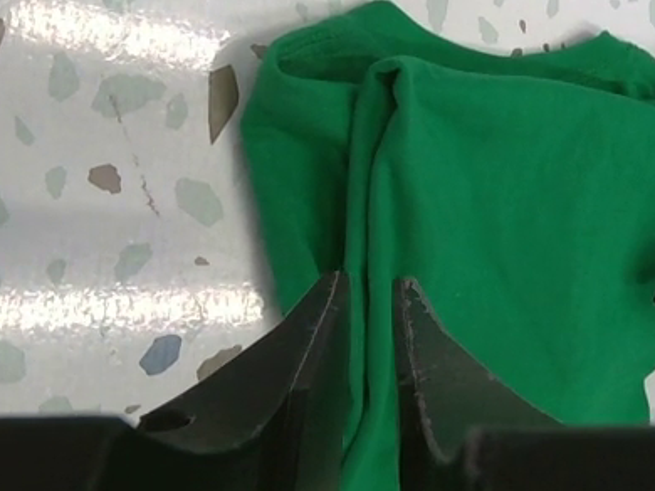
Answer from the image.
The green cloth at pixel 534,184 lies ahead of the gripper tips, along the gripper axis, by 103 mm.
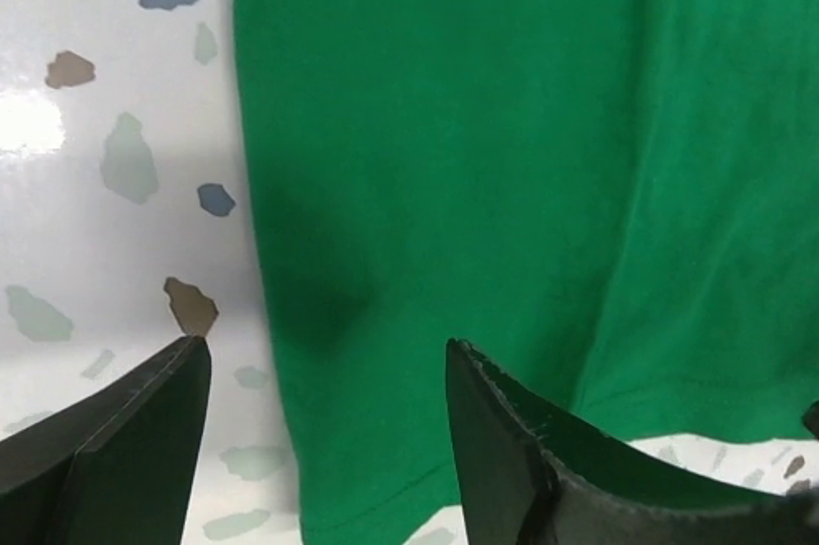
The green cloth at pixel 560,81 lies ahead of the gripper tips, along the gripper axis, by 60 mm.
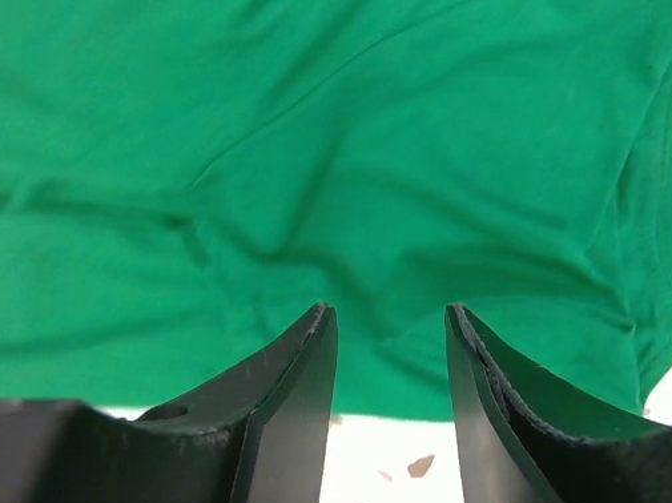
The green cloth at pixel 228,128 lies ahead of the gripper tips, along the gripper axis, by 85 mm.
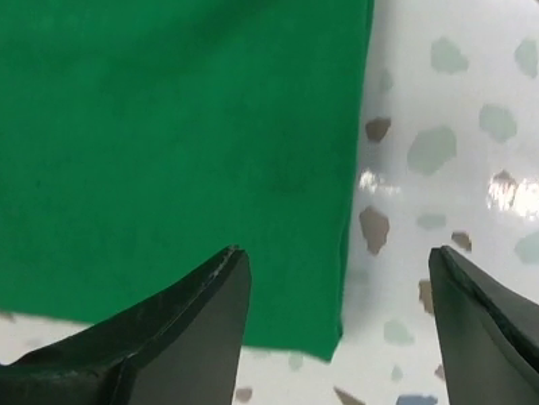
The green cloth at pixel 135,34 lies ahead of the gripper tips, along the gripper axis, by 86 mm.
